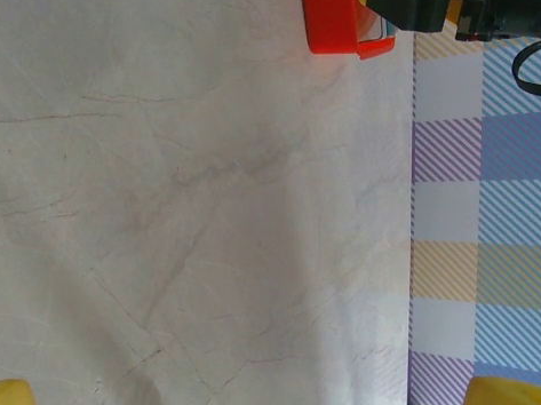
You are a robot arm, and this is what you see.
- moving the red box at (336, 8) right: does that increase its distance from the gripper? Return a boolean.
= true
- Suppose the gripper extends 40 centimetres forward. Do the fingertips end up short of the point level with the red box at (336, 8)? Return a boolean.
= false
